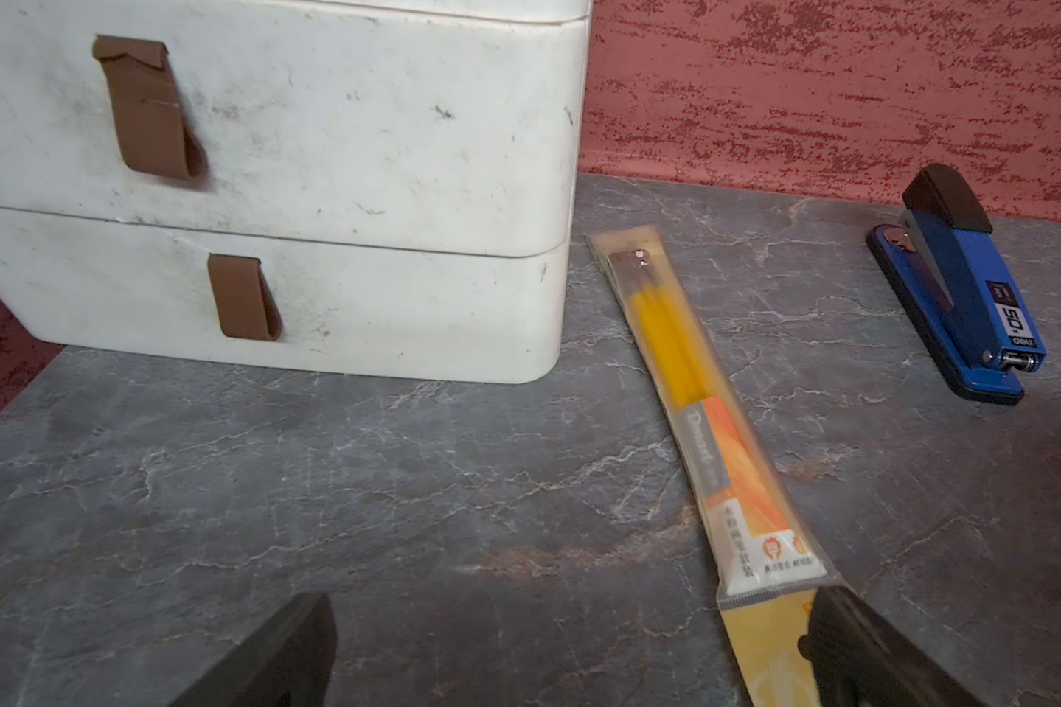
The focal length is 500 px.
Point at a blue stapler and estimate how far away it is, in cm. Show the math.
Pixel: (938, 256)
Endpoints: (905, 191), (1022, 396)
Size in the image = sqrt((1022 - 905)^2 + (396 - 191)^2) = 236 px
True size ≈ 14.3 cm
Depth = focal length * true size / size in the image = 500 * 14.3 / 236 = 30.3 cm
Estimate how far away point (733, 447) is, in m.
0.215
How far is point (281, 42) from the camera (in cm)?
14.8
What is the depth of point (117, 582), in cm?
17.5
